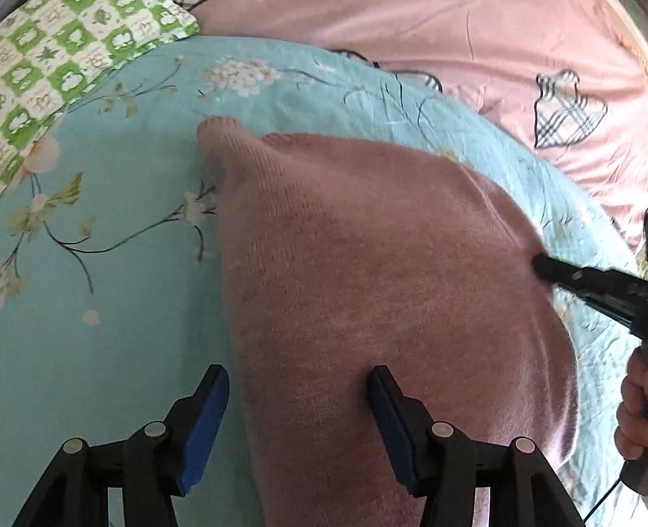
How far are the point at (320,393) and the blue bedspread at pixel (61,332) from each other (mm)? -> Roughly 169 millimeters.
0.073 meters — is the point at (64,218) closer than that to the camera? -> No.
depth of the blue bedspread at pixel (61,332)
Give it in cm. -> Roughly 13.2 centimeters.
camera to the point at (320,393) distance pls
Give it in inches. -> Roughly 4.6 inches.
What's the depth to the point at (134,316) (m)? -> Roughly 0.157 meters.
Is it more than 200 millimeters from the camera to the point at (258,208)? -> No.
